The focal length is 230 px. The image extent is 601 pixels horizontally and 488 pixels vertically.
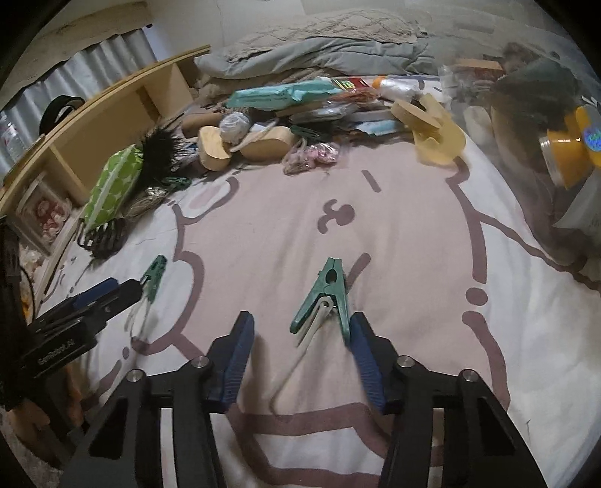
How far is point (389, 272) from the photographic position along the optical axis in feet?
0.448

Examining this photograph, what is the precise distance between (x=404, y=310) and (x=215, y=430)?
0.424ft

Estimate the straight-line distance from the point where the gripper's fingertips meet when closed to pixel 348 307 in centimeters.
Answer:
2.6

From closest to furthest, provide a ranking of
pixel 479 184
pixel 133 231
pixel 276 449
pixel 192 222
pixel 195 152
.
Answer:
1. pixel 276 449
2. pixel 479 184
3. pixel 192 222
4. pixel 133 231
5. pixel 195 152

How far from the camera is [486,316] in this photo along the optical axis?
0.327 feet

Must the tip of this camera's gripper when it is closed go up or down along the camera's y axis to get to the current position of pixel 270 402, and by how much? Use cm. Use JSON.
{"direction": "down", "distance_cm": 3.9}

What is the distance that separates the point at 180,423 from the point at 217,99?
99.9cm

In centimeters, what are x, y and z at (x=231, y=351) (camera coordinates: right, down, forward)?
(-2.9, 3.8, 8.6)

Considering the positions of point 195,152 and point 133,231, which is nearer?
point 133,231

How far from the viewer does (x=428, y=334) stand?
0.107 m

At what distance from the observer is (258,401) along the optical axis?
106mm

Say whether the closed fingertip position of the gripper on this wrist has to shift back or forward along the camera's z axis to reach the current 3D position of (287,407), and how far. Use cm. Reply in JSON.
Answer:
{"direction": "back", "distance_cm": 2.8}

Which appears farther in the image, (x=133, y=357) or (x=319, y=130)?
(x=319, y=130)

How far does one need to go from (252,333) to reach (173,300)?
10.0cm

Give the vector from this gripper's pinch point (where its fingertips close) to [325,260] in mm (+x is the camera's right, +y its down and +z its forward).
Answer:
(14, -35, 26)

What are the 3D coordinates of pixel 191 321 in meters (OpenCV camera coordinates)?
(-0.083, 0.047, 0.155)

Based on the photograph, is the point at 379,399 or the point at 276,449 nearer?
the point at 379,399

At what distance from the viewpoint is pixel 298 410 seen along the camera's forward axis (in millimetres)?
99

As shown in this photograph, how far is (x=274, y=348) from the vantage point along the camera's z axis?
0.125 m

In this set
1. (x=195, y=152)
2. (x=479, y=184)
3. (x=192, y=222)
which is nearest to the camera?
(x=479, y=184)

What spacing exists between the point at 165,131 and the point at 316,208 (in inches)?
11.79

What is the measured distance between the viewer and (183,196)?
301 mm

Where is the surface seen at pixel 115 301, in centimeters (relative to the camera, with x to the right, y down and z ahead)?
(-13.8, 3.2, 12.9)

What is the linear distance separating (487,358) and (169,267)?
0.870 ft

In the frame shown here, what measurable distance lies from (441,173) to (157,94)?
129.8 cm

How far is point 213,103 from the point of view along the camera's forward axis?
0.728 metres

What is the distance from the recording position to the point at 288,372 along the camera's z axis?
0.375 ft
